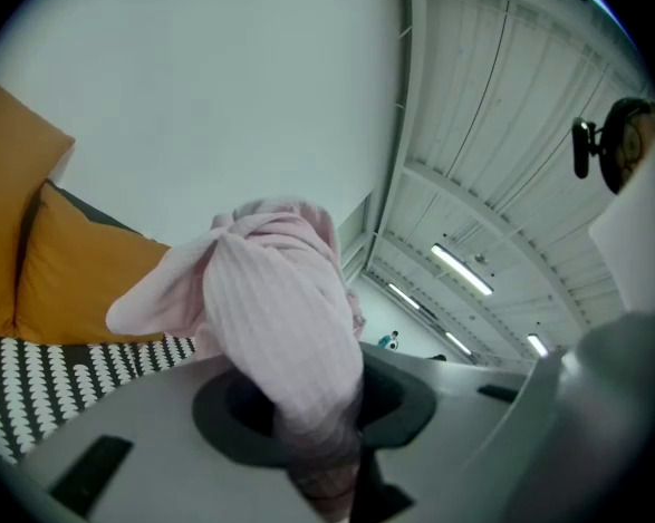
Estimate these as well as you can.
> Camera-to-pixel (395, 212) range? (in centimetres)
279 cm
> If I drew a straight line from pixel (304, 137) to pixel (395, 212), how long would it be? (in centimetres)
241 cm
> Could you figure out which of pixel (343, 234) and pixel (291, 405) is farther away?
Pixel (343, 234)
